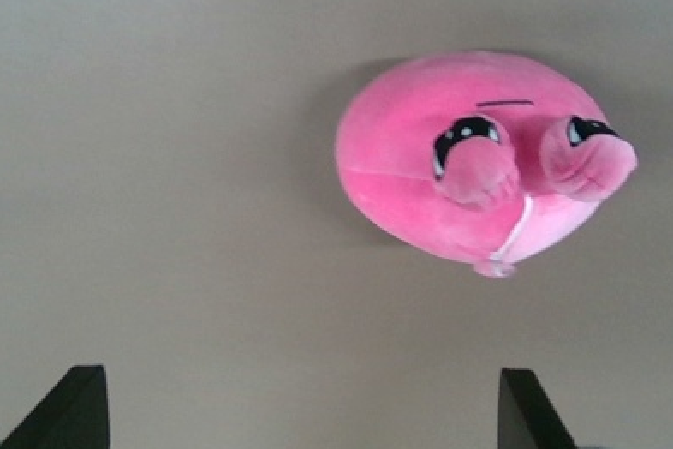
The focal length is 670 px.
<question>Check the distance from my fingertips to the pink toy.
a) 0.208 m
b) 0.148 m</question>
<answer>a) 0.208 m</answer>
